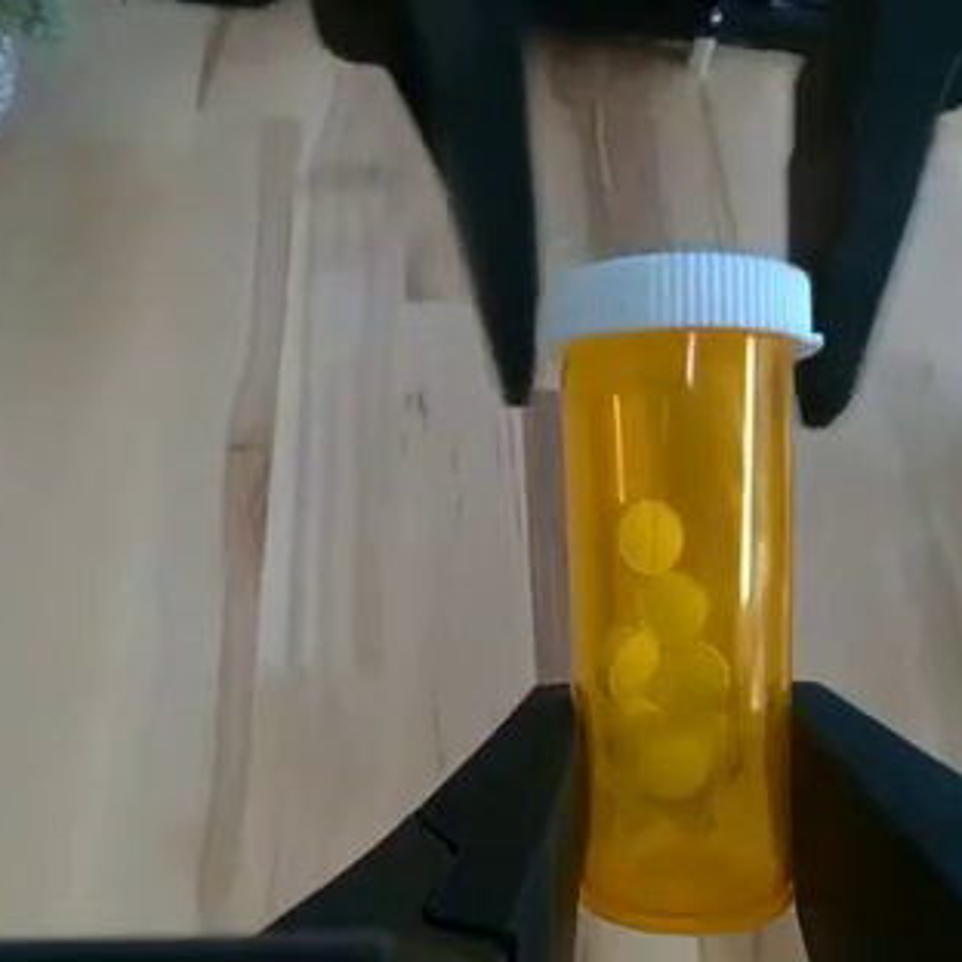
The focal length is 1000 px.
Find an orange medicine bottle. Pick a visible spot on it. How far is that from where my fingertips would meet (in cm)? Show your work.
Where the fingertips would meet: pixel (688, 726), depth ≈ 10.9 cm
Orange medicine bottle: pixel (670, 667), depth ≈ 9.6 cm
Forward = object depth - fingertip depth = 9.6 - 10.9 = -1.3 cm
Right of the fingertips ≈ -0.3 cm
Down from the fingertips ≈ -0.8 cm
Straight-line distance = √(forward² + right² + down²) = √((-1.3)² + (-0.3)² + (-0.8)²) = 1.6 cm
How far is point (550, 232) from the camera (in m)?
0.421
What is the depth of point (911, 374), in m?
0.421
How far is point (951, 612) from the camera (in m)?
0.369
